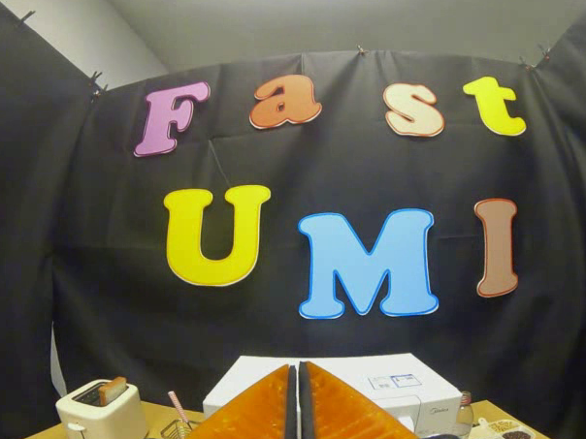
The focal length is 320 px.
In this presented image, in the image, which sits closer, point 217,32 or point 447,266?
point 447,266

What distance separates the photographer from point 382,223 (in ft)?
2.541

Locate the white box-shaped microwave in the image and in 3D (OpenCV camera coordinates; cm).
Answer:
(406, 391), at (18.8, 31.9, 42.5)

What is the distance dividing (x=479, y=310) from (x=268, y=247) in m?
0.586

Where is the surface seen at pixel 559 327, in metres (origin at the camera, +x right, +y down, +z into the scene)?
(0.770, 0.336, 0.620)

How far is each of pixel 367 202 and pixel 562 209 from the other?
630 millimetres

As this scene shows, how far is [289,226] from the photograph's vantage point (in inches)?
31.66

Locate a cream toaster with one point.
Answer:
(102, 421)

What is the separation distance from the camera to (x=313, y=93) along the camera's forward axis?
0.945 m

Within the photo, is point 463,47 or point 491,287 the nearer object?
point 491,287

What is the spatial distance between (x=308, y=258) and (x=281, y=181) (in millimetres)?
247

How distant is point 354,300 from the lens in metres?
0.724

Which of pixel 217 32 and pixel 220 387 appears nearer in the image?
pixel 220 387

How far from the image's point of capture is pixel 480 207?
759mm

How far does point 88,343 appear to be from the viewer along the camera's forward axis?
77.3 cm

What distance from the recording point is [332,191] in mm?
820

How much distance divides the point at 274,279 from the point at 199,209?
0.302 meters

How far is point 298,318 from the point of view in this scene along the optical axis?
28.96 inches

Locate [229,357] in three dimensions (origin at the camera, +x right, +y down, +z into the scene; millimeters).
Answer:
(-165, 405, 736)
